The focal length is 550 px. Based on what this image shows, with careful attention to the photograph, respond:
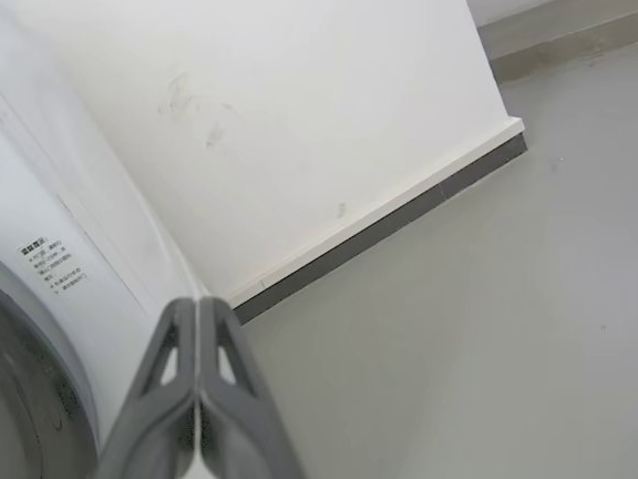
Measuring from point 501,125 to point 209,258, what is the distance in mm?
626

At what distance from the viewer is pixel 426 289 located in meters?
1.000

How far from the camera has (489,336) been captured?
0.857m

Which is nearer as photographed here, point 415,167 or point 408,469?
point 408,469

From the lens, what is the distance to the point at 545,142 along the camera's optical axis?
1.209 meters

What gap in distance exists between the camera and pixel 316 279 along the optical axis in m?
1.162

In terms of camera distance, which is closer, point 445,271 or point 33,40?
point 33,40

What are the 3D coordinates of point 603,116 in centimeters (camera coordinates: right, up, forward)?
(52.3, 22.8, 119.4)

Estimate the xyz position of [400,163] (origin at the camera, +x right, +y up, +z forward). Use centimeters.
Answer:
(14.9, 14.5, 113.8)

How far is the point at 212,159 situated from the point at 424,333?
0.476 m

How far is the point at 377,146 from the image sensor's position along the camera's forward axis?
1.111 meters

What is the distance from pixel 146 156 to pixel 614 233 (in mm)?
751

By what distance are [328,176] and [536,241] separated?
368mm

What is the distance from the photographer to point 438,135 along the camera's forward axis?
1.150 m

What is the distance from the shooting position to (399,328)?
95.1 centimetres

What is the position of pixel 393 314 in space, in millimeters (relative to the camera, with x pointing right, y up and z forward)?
(123, -129, 985)

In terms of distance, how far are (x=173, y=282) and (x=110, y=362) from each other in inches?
7.86

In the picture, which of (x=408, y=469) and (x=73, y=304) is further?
(x=408, y=469)

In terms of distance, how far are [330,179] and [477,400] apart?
501mm

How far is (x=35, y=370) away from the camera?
364mm

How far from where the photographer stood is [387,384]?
2.819 ft

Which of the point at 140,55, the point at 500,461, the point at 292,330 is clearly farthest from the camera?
the point at 292,330

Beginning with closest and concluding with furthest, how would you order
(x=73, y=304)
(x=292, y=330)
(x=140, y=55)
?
1. (x=73, y=304)
2. (x=140, y=55)
3. (x=292, y=330)
